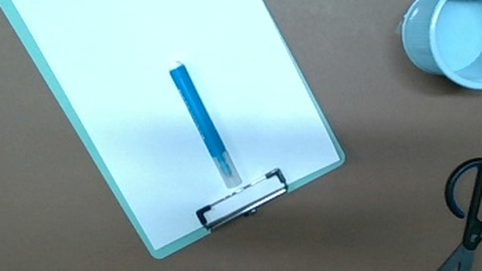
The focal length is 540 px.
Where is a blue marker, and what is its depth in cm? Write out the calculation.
Pixel: (180, 75)
Opposite edges: (175, 68), (236, 186)
Span in the image = √((236 − 175)² + (186 − 68)²) = 133 px
Real span ≈ 12.9 cm
Depth = focal length × real span ÷ span in the image = 540 × 12.9 ÷ 133 = 52.4 cm
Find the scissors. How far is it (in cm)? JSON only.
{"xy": [478, 230], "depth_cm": 53.3}
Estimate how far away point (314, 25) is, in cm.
50.5
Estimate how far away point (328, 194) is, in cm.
53.4
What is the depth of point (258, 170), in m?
0.529
